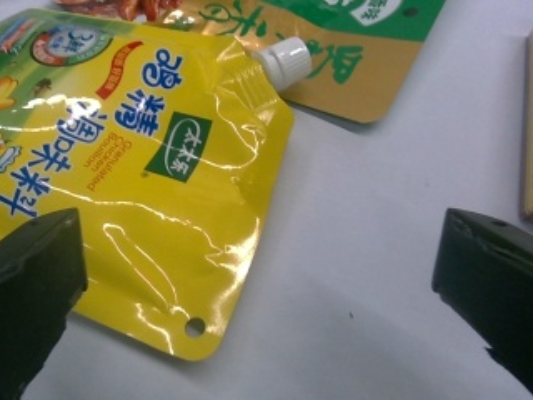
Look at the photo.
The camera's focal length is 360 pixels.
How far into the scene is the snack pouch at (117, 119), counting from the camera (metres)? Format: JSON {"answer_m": 0.159}
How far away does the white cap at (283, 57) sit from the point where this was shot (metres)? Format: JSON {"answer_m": 0.167}
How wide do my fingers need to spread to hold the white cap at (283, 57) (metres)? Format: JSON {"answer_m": 0.022}
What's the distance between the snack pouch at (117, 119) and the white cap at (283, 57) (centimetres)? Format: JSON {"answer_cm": 8.1}
